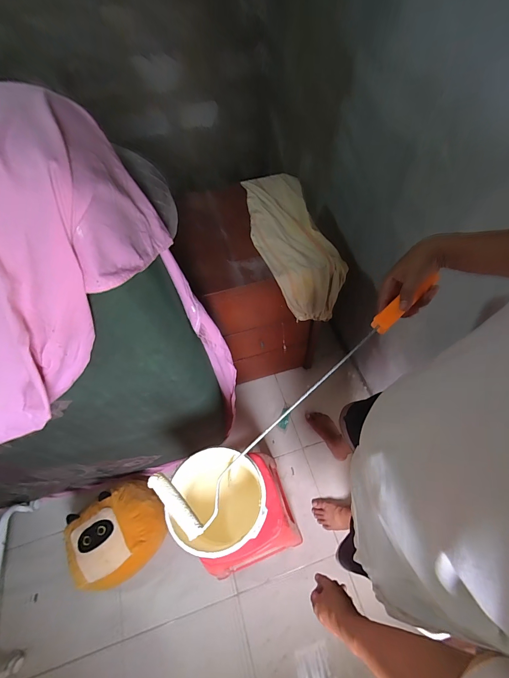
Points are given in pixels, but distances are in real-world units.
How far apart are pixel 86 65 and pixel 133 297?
1.406m

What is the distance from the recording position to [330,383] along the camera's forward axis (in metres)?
1.415

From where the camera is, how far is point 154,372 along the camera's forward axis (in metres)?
0.589

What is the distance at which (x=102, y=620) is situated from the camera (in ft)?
3.416

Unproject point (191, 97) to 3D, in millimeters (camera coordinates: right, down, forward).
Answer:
(-294, -1158, 1543)

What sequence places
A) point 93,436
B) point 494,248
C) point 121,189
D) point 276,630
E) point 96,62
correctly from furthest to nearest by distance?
1. point 96,62
2. point 276,630
3. point 93,436
4. point 494,248
5. point 121,189

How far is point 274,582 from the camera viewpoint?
1.055 meters

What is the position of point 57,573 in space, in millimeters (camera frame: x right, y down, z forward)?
(-717, 867, 1130)

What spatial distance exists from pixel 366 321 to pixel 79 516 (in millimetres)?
1351

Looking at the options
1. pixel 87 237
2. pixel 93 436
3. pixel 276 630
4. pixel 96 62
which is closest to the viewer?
pixel 87 237

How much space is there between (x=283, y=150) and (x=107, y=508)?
76.92 inches

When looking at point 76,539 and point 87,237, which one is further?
point 76,539

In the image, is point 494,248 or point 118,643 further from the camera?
point 118,643

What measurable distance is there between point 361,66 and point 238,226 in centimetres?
71.7

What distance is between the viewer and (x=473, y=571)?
0.621ft

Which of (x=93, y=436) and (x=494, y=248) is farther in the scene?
(x=93, y=436)

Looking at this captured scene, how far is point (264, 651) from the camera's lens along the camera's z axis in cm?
96.1

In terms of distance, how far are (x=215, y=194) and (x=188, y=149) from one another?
2.940ft

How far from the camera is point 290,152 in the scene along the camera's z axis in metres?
1.810

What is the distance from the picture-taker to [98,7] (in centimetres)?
126.0

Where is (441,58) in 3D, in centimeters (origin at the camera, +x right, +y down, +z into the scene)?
(42.6, -63.2, 68.5)

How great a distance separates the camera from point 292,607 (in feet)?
3.338

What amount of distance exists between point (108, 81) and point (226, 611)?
82.77 inches
